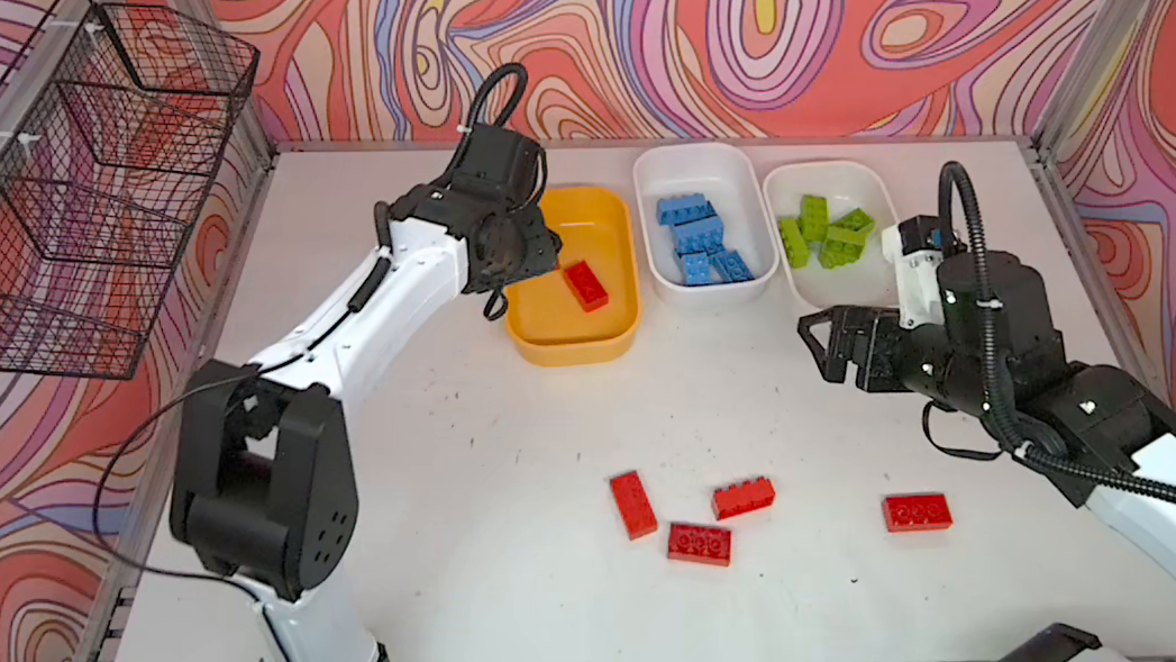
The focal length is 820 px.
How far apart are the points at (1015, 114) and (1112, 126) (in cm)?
15.2
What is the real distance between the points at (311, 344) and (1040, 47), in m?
1.078
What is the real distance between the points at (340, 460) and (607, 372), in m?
0.518
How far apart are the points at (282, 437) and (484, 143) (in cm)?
32.7
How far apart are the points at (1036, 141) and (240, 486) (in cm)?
121.0
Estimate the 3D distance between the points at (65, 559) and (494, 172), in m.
0.600
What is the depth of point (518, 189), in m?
0.736
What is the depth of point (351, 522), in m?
0.524
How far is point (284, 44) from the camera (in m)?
1.148
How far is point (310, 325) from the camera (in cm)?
52.9
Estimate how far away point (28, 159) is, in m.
0.736
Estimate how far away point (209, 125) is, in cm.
81.0
